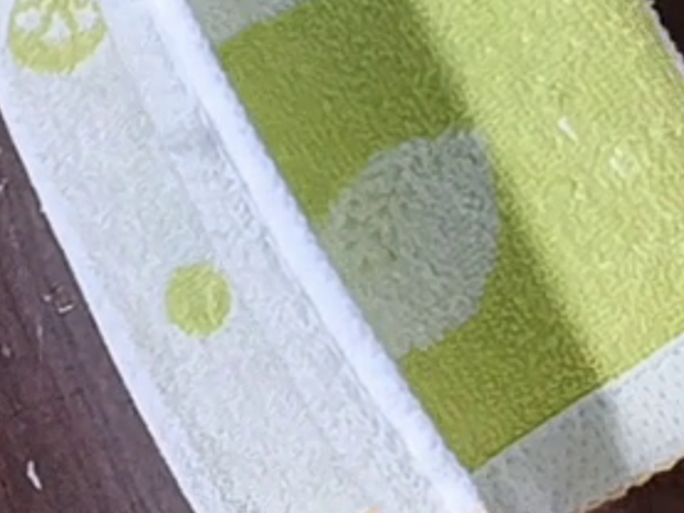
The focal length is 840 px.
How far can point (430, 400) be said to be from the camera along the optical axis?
0.134 metres

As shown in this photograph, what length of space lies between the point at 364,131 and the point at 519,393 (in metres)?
0.050

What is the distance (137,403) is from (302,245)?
0.196 ft

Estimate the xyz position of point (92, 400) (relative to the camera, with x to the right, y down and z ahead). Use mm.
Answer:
(-56, 32, 180)

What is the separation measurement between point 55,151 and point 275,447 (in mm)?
80

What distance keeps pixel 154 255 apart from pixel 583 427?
0.091m

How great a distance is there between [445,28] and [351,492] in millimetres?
87

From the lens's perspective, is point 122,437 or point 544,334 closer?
point 544,334

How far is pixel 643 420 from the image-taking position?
124mm

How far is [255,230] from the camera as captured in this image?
15.9 centimetres

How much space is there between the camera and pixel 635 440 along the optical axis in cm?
12.4

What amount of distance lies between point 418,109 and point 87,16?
0.083 m

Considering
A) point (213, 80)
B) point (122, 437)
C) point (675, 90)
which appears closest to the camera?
point (675, 90)

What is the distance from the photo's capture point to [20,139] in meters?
0.183

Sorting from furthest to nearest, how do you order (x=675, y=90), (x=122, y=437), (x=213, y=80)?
(x=122, y=437)
(x=213, y=80)
(x=675, y=90)

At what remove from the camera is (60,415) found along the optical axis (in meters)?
0.183

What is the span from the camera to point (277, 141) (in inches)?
5.66

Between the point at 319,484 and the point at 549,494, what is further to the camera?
the point at 319,484

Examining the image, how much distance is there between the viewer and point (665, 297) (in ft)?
0.399

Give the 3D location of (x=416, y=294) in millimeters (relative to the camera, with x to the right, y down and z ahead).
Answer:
(12, 6, 136)

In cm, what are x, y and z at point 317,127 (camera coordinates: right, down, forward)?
(-0.4, -2.2, 14.2)

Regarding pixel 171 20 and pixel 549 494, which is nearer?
pixel 549 494

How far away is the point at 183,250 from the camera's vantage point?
16.7 cm
